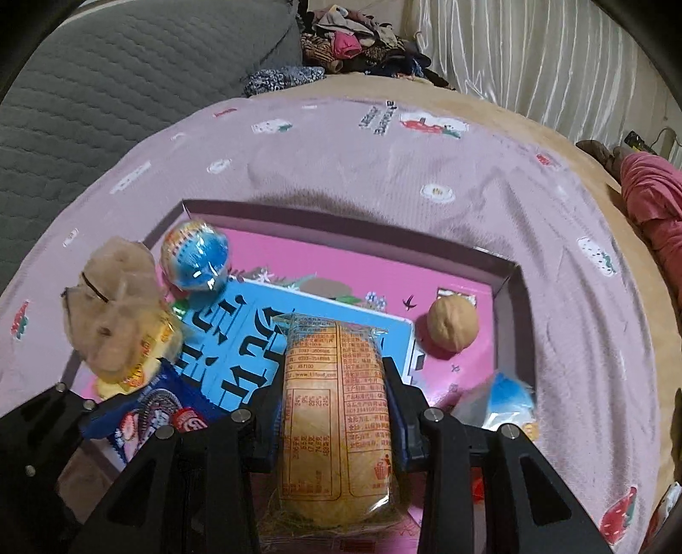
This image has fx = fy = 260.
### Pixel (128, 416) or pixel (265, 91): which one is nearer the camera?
pixel (128, 416)

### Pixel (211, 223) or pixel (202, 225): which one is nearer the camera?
pixel (202, 225)

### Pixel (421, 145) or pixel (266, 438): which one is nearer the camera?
pixel (266, 438)

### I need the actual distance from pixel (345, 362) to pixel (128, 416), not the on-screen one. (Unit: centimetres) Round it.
13 centimeters

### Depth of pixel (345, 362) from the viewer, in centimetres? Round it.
10 centimeters

